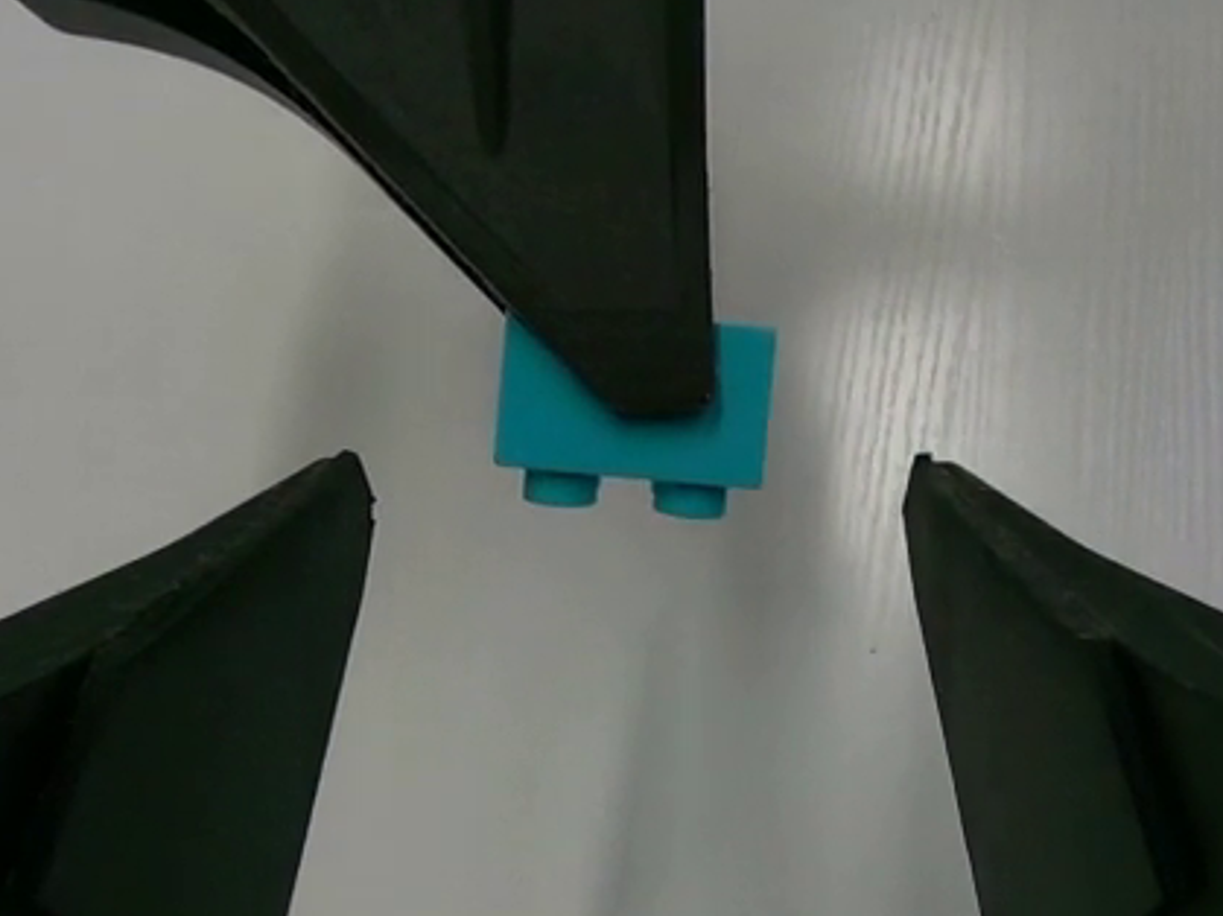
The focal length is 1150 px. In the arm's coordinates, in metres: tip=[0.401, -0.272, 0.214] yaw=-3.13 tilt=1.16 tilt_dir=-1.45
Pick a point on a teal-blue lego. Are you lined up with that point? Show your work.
Teal-blue lego: pixel (561, 436)
Going straight down, the gripper lands at: (633, 493)
Error right in the image ≈ -0.002 m
Error up in the image ≈ 0.003 m
Image right, in the arm's axes = (cos(yaw), sin(yaw)) = (cos(-3.13), sin(-3.13)) = (-1.000, -0.012)
Image up, in the arm's axes = (-sin(yaw), cos(yaw)) = (0.012, -1.000)
Move = error right × image right + error up × image up = -0.002 × (-1.000, -0.012) + 0.003 × (0.012, -1.000) = (0.002, -0.003) m
Goal = tip + move = (0.401, -0.272) + (0.002, -0.003) = (0.403, -0.275) m
Length of the move = √(0.002² + (-0.003)²) = 0.004 m
Lined up (within 0.02 m)? 0.004 < 0.02, so yes
